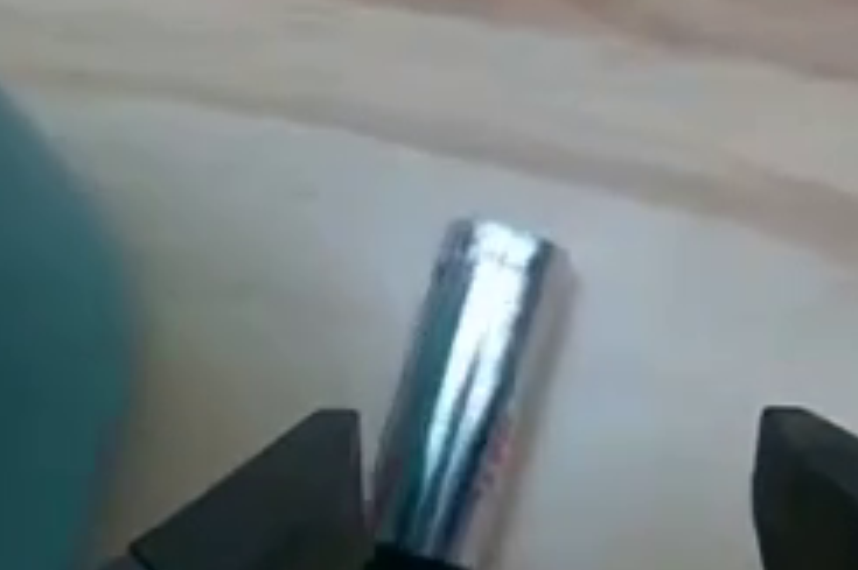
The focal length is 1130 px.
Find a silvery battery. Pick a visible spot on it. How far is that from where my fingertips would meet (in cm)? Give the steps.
Where the fingertips would meet: at (559, 462), depth ≈ 10.9 cm
Silvery battery: at (460, 410), depth ≈ 12.7 cm
Forward = object depth - fingertip depth = 12.7 - 10.9 = 1.8 cm
Right of the fingertips ≈ -0.9 cm
Down from the fingertips ≈ -0.3 cm
Total distance = sqrt(forward^2 + right^2 + down^2) = sqrt(1.8^2 + (-0.9)^2 + (-0.3)^2) = 2.0 cm
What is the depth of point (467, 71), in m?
0.138
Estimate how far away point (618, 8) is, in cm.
13.6
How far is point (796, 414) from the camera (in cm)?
10.1
